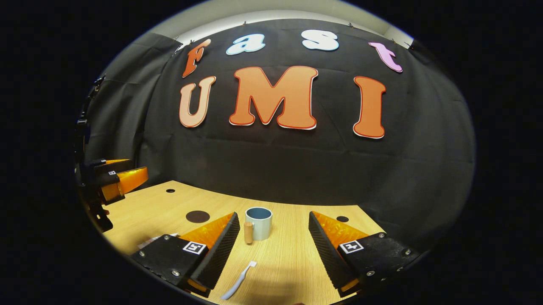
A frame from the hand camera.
Is pixel (x=348, y=147) in excess of 87 centimeters from the lens?
Answer: nope
distance from camera to pixel (x=311, y=132)?
Answer: 53.1 centimeters, roughly.
How far is pixel (x=305, y=108) from where the picture was taken?
Answer: I'd say 51.2 centimeters.
Is pixel (x=212, y=209) more distant from the camera than 20 centimeters?
Answer: yep
Please tell me the depth of pixel (x=210, y=67) as seen from the camera.
Answer: Its depth is about 55.4 centimeters.
Please give distance of pixel (x=261, y=61) from pixel (x=210, y=67).
Answer: Somewhere around 31.1 centimeters.
Along the viewing direction, how far away is pixel (x=210, y=91)?
Answer: I'd estimate 57.6 centimeters.
Could you estimate how far pixel (x=261, y=61) is from the camera?
Answer: Estimated at 50.5 centimeters.
